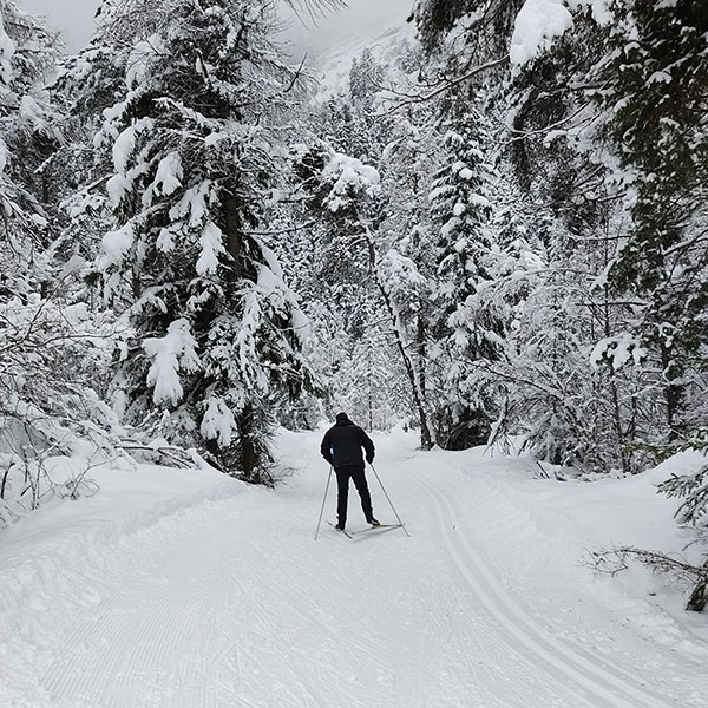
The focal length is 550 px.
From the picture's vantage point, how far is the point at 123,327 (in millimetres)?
6910

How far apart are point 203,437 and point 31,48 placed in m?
10.0

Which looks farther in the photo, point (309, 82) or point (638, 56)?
point (309, 82)

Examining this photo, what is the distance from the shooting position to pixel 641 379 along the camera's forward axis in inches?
428

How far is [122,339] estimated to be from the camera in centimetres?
786

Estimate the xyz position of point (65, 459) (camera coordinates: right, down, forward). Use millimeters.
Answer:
(-4279, 1566, 8219)

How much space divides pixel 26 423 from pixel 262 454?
7761mm

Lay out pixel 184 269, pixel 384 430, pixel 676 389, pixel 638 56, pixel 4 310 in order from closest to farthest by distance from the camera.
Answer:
pixel 638 56 → pixel 4 310 → pixel 676 389 → pixel 184 269 → pixel 384 430

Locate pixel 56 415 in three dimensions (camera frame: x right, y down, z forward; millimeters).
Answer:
(-4204, 874, 7820)

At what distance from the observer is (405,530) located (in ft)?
27.6

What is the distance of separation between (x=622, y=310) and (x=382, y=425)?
49825 millimetres

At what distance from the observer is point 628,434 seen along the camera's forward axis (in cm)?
1102

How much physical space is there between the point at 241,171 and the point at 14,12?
16.0 ft

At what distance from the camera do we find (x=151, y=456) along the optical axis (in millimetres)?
10992

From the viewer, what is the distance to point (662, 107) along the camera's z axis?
4727 millimetres

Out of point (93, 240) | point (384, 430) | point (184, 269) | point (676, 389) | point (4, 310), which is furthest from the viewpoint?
point (384, 430)

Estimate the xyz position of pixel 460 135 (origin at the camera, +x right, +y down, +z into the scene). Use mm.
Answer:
(4062, -8325, 21078)

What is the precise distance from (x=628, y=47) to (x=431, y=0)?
102 inches

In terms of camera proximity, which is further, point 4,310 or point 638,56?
point 4,310

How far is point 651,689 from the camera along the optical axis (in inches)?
145

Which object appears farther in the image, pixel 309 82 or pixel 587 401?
pixel 309 82

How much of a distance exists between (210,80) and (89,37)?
4.10m

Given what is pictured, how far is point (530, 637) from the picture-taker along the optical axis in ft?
14.8
